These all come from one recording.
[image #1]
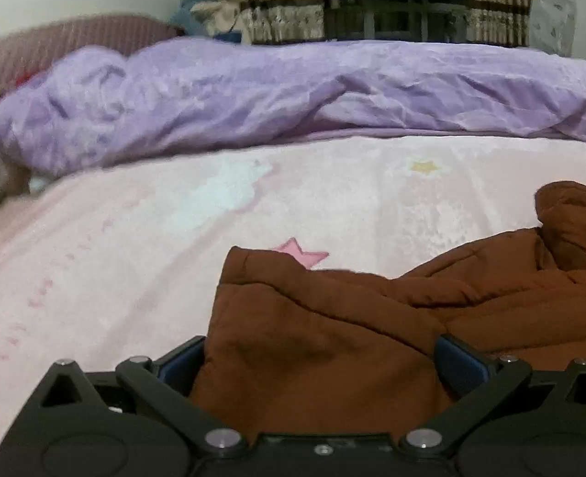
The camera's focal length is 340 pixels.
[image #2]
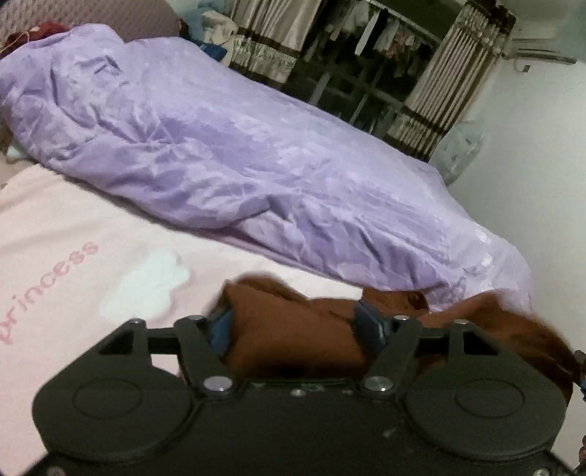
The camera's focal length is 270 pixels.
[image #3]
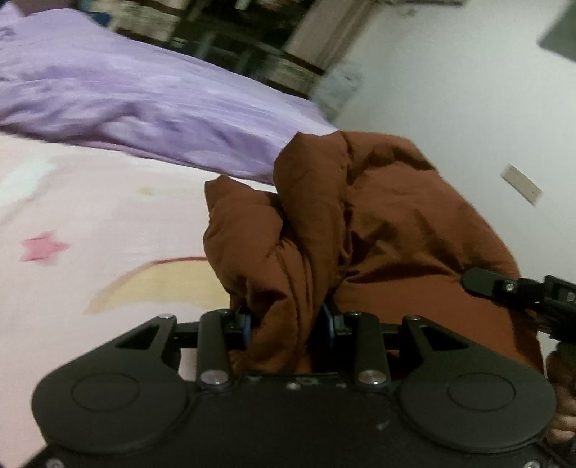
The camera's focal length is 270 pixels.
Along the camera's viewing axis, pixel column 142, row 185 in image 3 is 14.6 in out.
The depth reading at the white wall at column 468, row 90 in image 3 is 47.3 in.
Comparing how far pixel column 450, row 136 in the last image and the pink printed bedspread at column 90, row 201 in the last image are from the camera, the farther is pixel column 450, row 136 in the last image.
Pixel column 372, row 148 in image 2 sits 47.7 in from the camera.
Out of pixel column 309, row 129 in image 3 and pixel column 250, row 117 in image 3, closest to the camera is pixel column 250, row 117 in image 3.
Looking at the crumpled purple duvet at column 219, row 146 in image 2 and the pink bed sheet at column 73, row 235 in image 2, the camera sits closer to the pink bed sheet.
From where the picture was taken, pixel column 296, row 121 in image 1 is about 17.5 in away.
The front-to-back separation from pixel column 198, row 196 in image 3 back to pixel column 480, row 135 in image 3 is 28.2 in.
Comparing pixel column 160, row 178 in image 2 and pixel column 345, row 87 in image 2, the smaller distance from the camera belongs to pixel column 160, row 178 in image 2.
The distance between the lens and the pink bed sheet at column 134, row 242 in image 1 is 12.1 in.
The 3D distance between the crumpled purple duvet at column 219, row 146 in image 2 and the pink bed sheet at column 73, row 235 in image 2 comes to 14.0 in.
